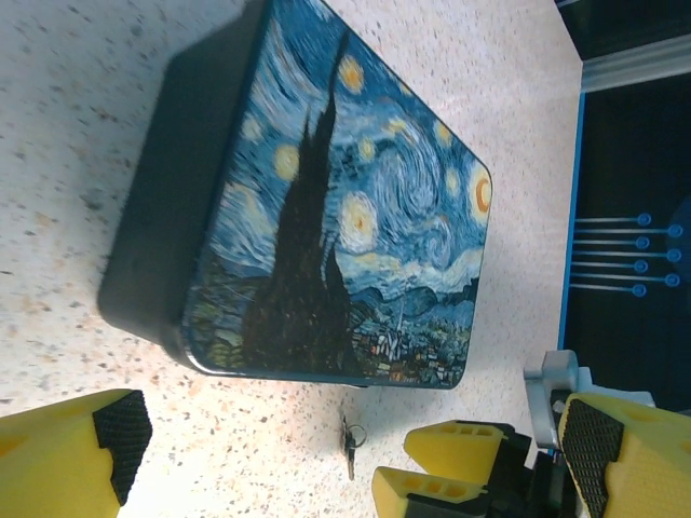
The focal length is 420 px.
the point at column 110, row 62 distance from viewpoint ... 0.163 meters
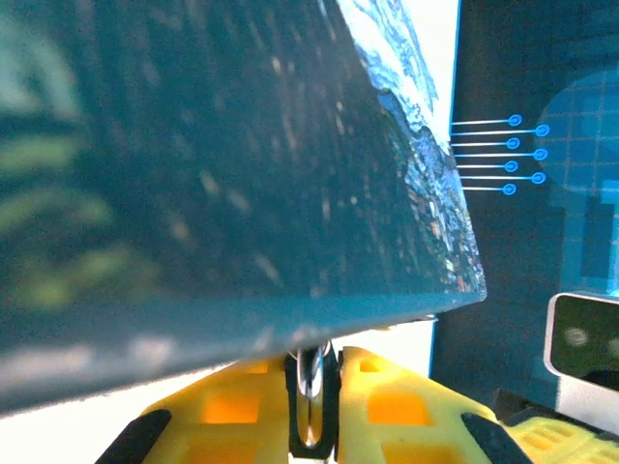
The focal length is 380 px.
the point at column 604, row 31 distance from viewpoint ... 0.539 meters
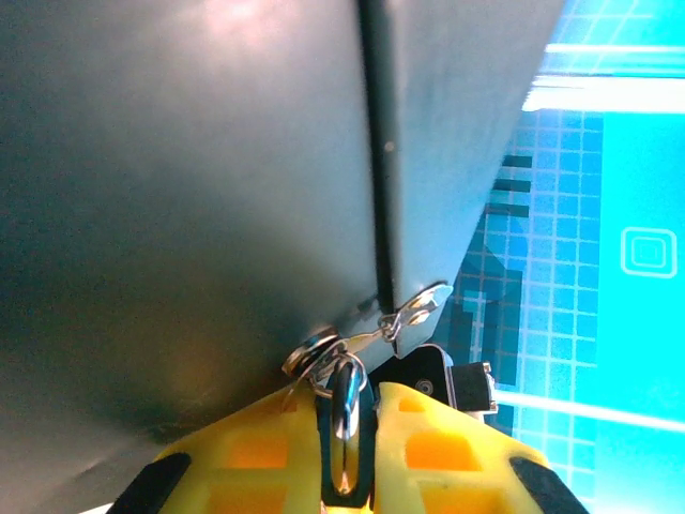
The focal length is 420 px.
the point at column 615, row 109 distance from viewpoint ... 0.674 meters
